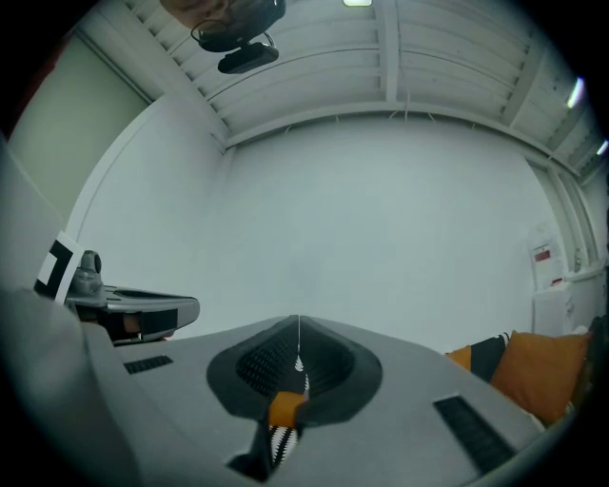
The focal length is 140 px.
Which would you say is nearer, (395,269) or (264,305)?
(395,269)

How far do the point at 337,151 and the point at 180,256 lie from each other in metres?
1.641

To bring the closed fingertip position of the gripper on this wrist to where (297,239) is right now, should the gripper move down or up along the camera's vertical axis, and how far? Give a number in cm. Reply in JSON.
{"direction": "up", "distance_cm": 8.8}

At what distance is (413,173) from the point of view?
0.878 m

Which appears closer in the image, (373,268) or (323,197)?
(373,268)

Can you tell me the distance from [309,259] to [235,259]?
587mm

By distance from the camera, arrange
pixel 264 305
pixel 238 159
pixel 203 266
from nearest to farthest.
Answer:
pixel 264 305 → pixel 203 266 → pixel 238 159

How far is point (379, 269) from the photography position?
0.770m

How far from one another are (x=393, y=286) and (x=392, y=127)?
1502 millimetres

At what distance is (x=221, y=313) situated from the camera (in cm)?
93.8

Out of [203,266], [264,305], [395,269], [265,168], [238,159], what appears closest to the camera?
[395,269]

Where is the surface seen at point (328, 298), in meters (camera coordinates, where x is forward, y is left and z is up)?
(0.794, -0.146, -0.311)

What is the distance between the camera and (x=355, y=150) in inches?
42.53

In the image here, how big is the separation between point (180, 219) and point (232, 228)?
1.623 ft

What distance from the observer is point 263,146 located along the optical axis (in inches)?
56.52

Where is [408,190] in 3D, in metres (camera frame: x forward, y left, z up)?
(0.853, -0.747, 0.382)

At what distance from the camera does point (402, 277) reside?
2.353 feet

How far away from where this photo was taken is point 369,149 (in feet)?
3.429

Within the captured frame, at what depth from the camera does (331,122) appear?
129.4 cm

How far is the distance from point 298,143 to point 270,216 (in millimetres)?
873

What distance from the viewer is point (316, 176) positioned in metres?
1.089

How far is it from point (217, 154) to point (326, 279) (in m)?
1.819

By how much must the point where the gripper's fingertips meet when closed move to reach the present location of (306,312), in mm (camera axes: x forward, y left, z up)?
(691, -27, -348)

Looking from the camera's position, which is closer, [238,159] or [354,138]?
[354,138]

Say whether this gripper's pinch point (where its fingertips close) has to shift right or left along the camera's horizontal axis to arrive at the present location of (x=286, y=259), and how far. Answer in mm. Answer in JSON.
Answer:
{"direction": "left", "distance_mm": 103}

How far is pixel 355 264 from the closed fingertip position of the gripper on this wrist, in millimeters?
777

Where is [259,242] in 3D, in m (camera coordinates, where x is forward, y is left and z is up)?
(1.040, 0.328, 0.017)
